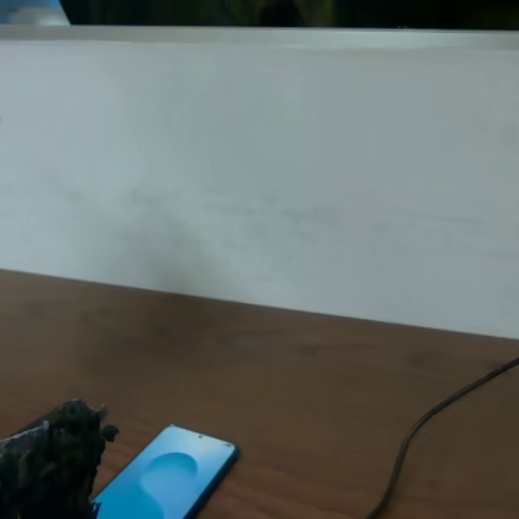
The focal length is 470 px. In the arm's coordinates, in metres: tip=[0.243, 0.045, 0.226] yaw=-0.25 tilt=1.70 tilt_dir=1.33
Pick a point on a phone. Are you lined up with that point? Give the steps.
Phone: pixel (165, 485)
Where the gripper would land, going straight down: below the picture
Offset right in the picture ≈ -0.099 m
Offset up in the picture ≈ 0.206 m
Picture right, in the arm's axes = (cos(yaw), sin(yaw)) = (cos(-0.25), sin(-0.25)) = (0.969, -0.247)
Picture up, in the arm's axes = (-sin(yaw), cos(yaw)) = (0.247, 0.969)
Move = offset right * picture right + offset up * picture up = -0.099 * (0.969, -0.247) + 0.206 * (0.247, 0.969) = (-0.045, 0.224) m
Target = tip + move = (0.243, 0.045) + (-0.045, 0.224) = (0.198, 0.269) m
Distance to move = sqrt((-0.045)^2 + 0.224^2) = 0.228 m
Lined up (within 0.02 m)? 0.228 >= 0.02, so no
